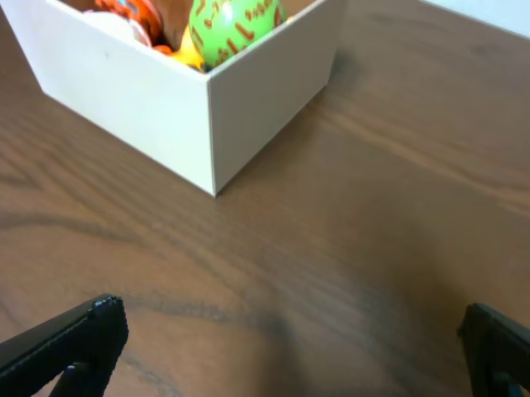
How far are the pincers' tips from the green numbered ball?
The Euclidean distance from the gripper fingertips to the green numbered ball is 0.187 m.
